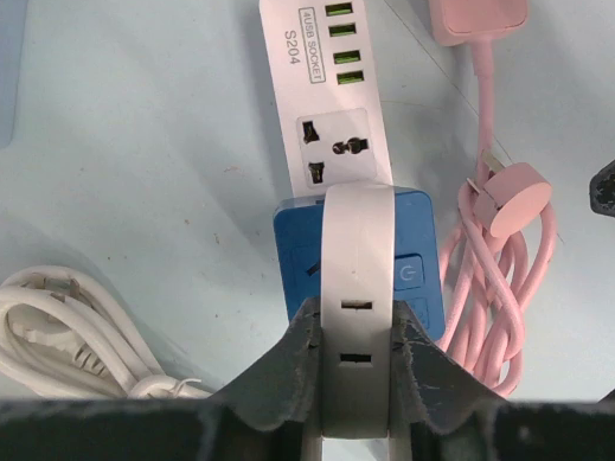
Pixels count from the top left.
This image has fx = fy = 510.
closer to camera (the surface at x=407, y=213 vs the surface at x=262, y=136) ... the surface at x=407, y=213
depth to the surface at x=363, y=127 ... 24 centimeters
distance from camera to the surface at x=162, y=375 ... 27 centimeters
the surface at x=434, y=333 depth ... 19 centimeters
